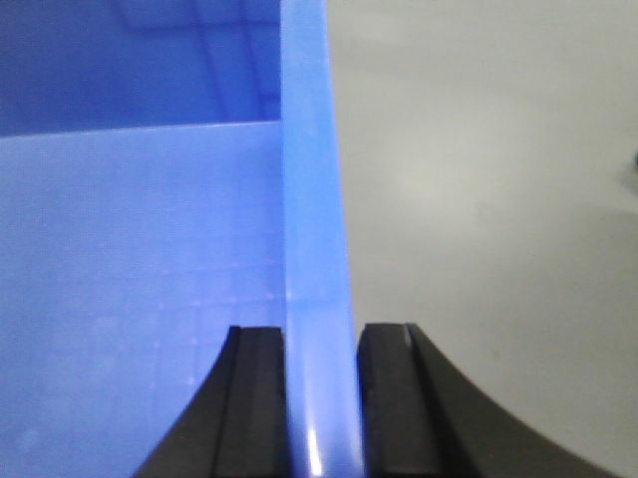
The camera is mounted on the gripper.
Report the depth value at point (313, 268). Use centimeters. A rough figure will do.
13 cm

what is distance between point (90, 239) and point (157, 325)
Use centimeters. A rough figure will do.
7 cm

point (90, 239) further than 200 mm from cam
yes

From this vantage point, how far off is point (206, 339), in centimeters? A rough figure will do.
27 cm

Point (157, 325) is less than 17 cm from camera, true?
no

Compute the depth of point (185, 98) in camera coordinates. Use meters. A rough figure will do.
0.31 m

